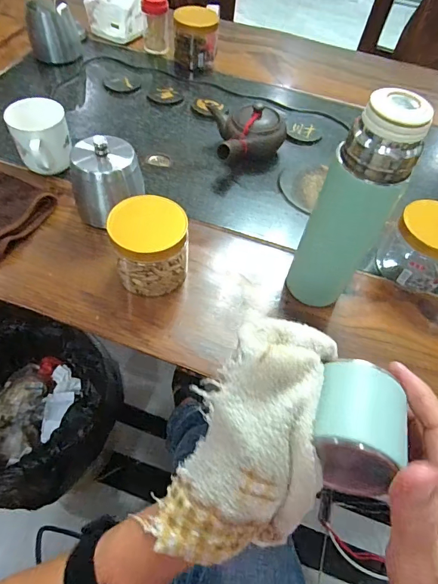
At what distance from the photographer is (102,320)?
423 mm

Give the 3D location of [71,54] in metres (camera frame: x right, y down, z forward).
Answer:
(-0.279, -0.450, 0.735)

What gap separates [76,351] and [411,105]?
70.0cm

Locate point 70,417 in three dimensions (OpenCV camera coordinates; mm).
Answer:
(-267, 225, 696)

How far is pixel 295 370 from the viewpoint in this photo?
8.90 inches

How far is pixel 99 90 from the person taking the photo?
26.87 inches

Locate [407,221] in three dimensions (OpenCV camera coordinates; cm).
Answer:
(21.8, -8.2, 44.7)

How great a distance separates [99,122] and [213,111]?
0.614ft

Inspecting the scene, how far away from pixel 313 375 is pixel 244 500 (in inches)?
3.14

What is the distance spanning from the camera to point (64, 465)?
667mm

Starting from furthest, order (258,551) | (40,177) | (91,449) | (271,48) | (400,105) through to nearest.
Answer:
(271,48), (91,449), (40,177), (258,551), (400,105)

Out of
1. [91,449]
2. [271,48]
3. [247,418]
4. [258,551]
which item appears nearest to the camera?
[247,418]

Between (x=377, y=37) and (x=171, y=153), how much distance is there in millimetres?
1055

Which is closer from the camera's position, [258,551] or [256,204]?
[258,551]

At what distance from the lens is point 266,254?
499 mm

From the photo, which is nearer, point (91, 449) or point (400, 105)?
point (400, 105)

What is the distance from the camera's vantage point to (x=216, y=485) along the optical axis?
0.724 ft

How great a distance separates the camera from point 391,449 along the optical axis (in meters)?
0.223

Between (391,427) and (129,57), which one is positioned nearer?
(391,427)

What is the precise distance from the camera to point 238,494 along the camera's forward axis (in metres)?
0.217

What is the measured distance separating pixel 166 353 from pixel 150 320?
0.047 metres

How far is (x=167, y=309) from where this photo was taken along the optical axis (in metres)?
0.442

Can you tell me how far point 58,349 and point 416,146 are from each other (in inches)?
28.14
